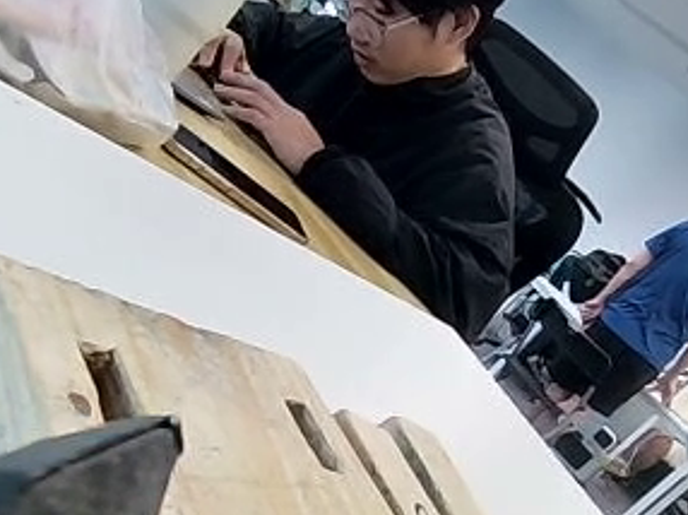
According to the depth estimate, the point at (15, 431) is 17.9cm from the camera.
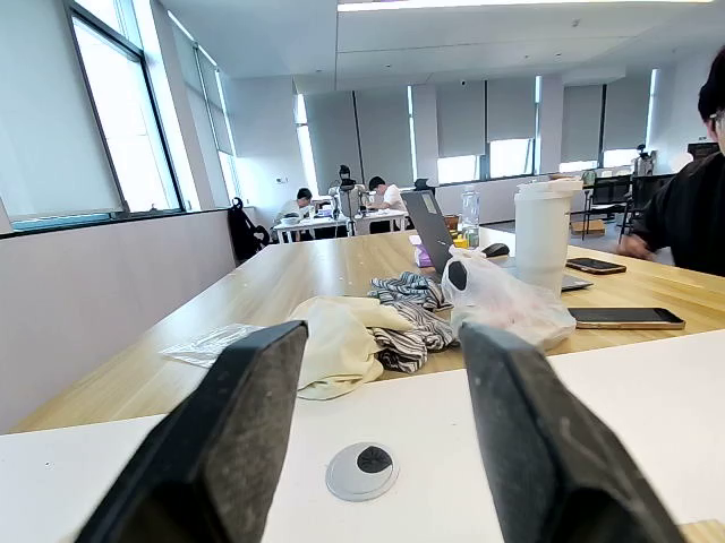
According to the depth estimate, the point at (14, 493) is 28.6cm from the camera.
